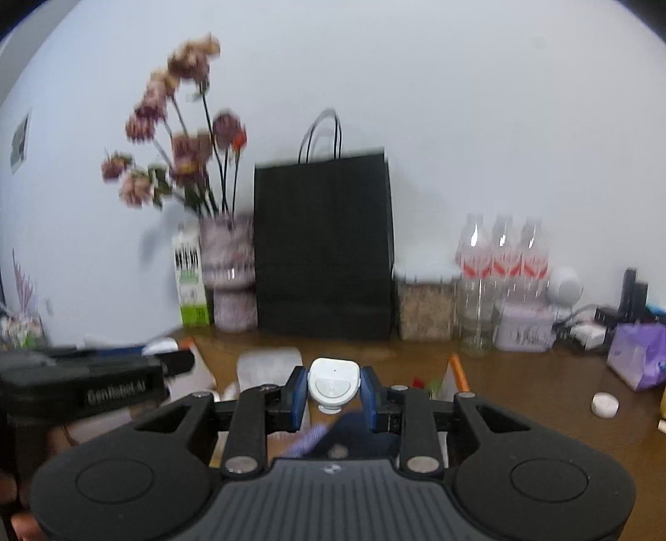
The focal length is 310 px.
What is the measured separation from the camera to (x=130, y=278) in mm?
846

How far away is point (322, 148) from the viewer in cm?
59.8

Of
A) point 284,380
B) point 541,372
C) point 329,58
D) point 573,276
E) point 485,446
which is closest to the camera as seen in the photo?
point 485,446

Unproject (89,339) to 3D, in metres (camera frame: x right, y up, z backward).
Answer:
(-1.049, -0.167, -1.017)

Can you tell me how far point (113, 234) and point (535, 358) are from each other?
118.4cm

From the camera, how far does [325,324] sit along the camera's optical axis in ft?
1.859

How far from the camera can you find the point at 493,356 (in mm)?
456

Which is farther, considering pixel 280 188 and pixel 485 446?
pixel 280 188

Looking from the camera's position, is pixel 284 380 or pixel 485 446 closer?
pixel 485 446

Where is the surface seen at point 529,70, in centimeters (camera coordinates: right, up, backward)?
(42.2, 49.6, -42.3)

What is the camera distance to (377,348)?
0.521 m

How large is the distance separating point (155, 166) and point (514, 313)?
761mm

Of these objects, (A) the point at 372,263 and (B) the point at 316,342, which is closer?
(A) the point at 372,263

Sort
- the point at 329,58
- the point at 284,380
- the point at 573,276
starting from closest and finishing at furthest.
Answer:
the point at 284,380 < the point at 573,276 < the point at 329,58

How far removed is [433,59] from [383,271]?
47.7cm

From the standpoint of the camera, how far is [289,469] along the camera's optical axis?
54mm

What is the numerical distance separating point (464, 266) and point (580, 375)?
0.287 metres

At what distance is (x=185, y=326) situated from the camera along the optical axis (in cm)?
66.9

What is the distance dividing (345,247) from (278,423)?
1.509ft

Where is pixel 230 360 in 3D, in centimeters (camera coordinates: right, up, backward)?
(-13.5, -7.8, -38.3)

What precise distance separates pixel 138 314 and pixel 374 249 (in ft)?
2.640

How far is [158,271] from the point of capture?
2.624ft

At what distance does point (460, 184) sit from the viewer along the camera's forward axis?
546mm
